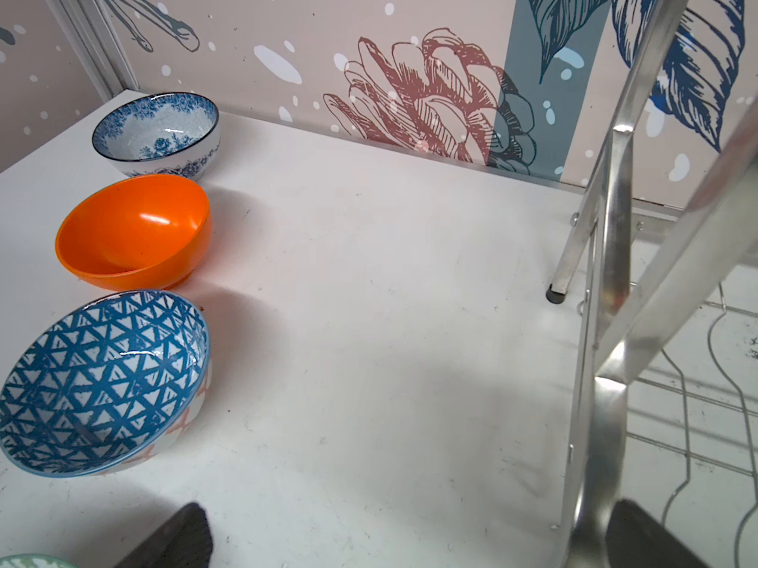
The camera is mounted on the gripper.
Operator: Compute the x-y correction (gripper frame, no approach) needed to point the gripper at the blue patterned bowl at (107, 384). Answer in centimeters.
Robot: 21.0 centimeters to the left / 9.5 centimeters down
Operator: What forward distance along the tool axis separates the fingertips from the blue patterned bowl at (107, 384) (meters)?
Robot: 0.165 meters
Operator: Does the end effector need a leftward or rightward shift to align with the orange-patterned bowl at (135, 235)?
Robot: left
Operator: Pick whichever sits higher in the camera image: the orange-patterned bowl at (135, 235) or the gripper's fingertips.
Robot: the orange-patterned bowl at (135, 235)
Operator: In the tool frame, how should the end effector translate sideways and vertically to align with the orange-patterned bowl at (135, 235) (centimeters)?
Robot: 23.9 centimeters to the left / 3.1 centimeters down
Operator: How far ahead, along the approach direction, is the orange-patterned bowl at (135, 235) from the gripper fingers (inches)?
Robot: 11.0 inches
